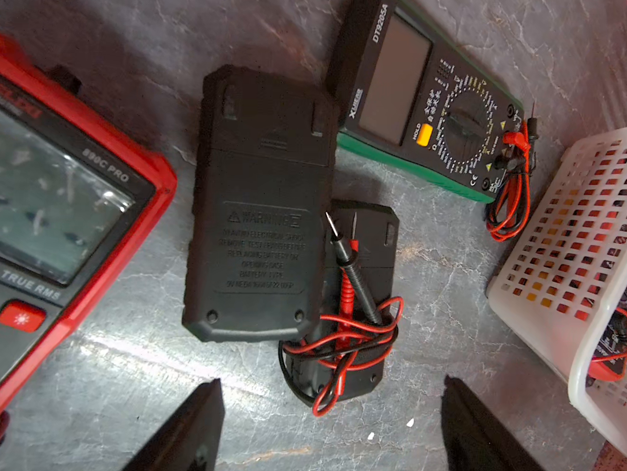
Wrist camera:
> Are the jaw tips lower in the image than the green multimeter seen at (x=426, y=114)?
yes
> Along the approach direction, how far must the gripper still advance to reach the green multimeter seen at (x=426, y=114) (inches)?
approx. 5.9 in
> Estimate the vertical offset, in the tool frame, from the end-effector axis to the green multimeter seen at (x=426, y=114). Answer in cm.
up by 4.8 cm
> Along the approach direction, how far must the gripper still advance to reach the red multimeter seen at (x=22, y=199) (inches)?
approx. 1.3 in
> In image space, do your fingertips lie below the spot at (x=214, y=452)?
no
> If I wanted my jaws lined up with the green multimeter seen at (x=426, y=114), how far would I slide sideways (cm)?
right by 6.2 cm
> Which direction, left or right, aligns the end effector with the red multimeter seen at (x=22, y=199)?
left
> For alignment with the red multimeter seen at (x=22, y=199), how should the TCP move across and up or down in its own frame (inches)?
left by 4.0 in and up by 1.7 in
